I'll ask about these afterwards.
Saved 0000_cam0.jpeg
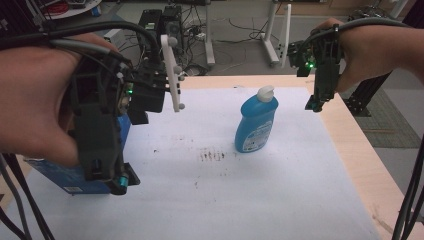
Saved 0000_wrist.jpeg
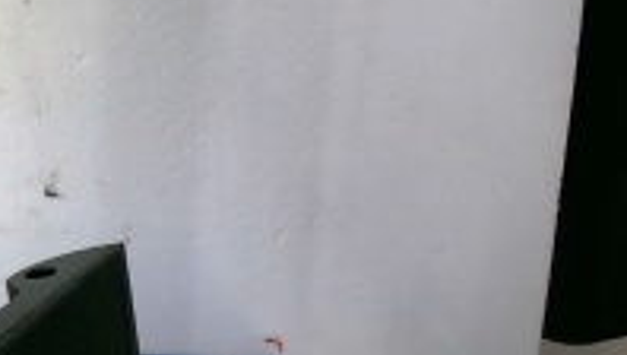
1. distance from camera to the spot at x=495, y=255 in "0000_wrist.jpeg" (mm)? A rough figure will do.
355
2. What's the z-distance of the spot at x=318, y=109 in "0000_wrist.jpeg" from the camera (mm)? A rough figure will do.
348
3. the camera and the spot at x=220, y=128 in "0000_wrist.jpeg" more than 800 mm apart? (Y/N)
N
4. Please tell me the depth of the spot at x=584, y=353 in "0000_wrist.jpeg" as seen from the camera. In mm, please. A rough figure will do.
1017
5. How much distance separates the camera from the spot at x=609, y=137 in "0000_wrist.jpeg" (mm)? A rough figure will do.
386
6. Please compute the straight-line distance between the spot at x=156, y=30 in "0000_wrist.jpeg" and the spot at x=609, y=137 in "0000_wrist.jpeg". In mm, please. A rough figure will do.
251
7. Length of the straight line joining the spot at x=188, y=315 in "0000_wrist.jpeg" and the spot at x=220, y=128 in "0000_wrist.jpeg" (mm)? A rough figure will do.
101
